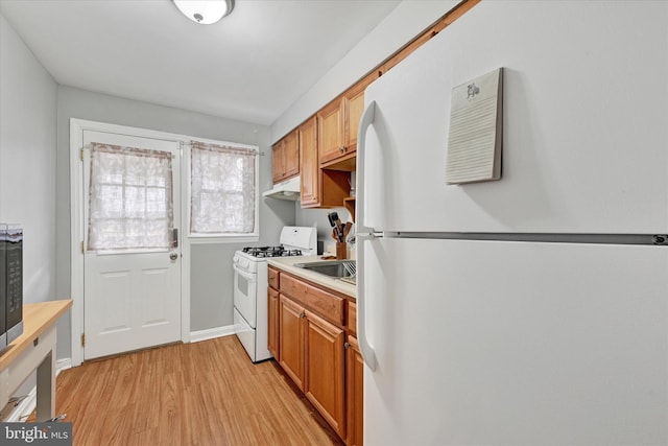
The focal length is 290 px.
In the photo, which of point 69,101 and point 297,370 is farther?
point 69,101

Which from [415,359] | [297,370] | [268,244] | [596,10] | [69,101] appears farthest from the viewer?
[268,244]

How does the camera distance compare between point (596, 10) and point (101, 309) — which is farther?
point (101, 309)

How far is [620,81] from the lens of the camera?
16.5 inches

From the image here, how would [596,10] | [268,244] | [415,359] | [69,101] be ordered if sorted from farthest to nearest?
[268,244], [69,101], [415,359], [596,10]

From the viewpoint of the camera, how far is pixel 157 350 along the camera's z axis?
285 cm

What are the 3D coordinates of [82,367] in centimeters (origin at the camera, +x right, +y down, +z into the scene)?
(-219, 126, 252)

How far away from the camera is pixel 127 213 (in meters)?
2.75

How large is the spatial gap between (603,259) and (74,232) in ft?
11.2

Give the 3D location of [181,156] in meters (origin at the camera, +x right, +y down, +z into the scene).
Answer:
(-1.60, -0.70, 3.02)

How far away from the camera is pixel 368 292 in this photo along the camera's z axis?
2.91 ft

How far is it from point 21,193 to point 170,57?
4.44 feet

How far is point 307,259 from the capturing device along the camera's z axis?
2.56 m

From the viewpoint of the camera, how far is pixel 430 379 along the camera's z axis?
69 cm

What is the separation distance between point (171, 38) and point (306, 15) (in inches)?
36.4

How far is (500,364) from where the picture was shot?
21.9 inches

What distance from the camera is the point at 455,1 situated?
129 cm

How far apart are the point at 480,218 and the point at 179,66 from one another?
254 centimetres

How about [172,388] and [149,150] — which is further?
[149,150]

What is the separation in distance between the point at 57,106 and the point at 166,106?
837mm

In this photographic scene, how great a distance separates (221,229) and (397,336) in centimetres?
284

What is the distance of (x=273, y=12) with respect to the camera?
1681mm

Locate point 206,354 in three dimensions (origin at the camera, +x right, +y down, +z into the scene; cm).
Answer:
(-122, 126, 276)
